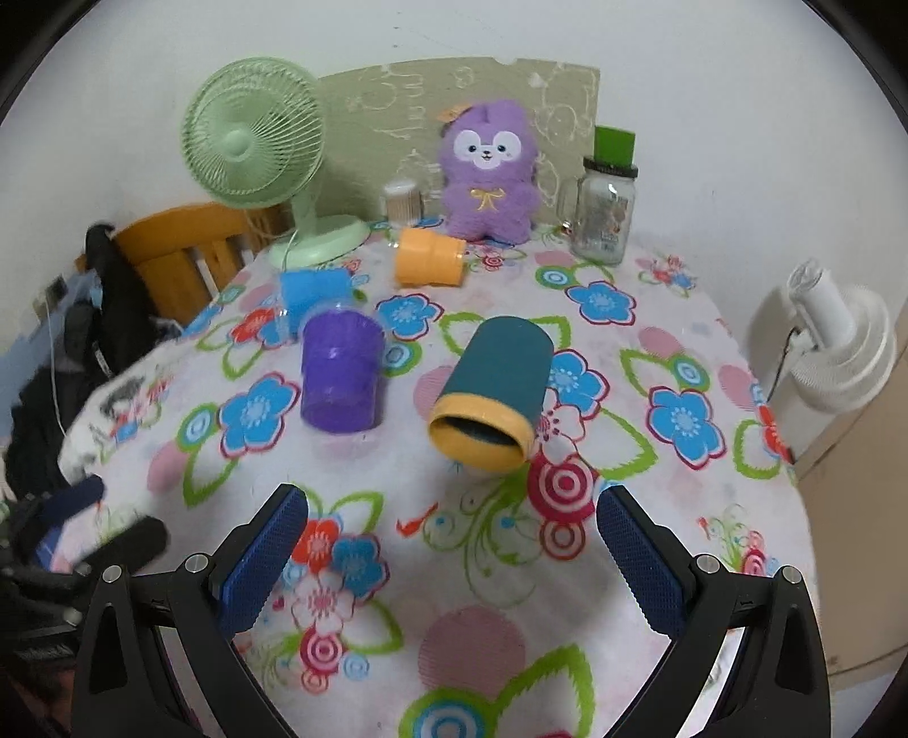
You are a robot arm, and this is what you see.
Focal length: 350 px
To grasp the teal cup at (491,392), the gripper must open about 62 mm.
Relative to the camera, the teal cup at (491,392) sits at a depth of 203 mm.
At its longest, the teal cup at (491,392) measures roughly 115 mm.
